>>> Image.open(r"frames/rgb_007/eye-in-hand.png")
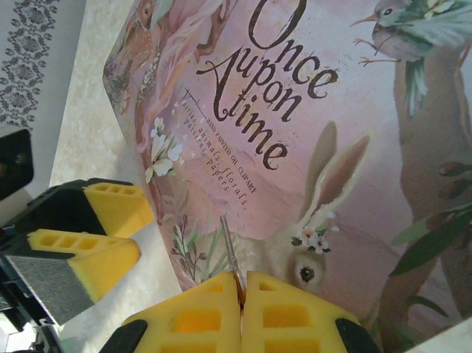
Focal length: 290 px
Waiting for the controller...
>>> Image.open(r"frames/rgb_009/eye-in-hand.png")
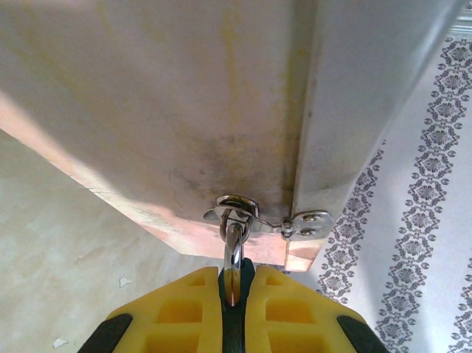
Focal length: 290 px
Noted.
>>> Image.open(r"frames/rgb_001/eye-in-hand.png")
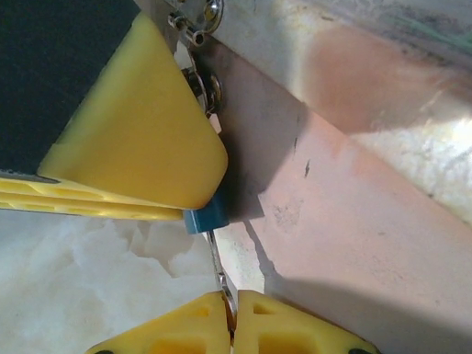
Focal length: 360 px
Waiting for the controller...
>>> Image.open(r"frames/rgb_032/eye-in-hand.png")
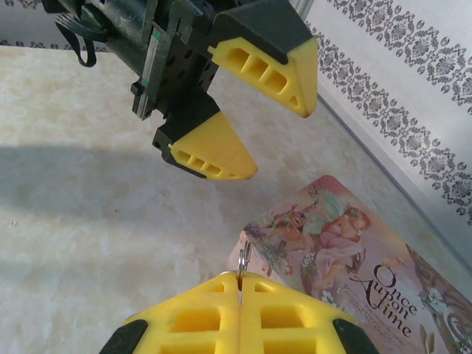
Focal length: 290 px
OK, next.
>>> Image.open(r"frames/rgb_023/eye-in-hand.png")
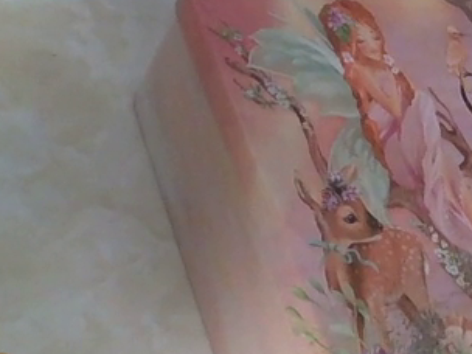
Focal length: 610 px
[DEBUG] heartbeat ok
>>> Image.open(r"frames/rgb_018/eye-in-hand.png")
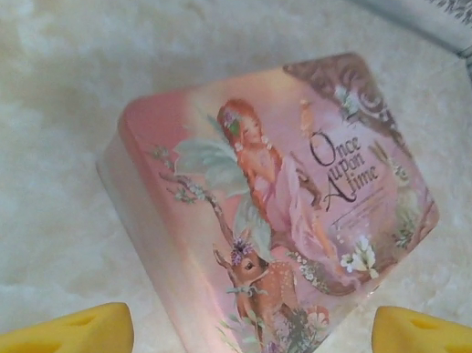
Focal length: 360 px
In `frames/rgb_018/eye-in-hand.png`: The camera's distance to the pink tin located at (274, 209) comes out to 9 inches.
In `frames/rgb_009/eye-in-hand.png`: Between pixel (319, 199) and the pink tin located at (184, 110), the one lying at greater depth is pixel (319, 199).
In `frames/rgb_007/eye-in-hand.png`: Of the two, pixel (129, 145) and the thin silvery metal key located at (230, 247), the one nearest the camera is the thin silvery metal key located at (230, 247).
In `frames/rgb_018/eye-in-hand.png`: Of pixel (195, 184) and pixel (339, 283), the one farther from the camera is pixel (339, 283).
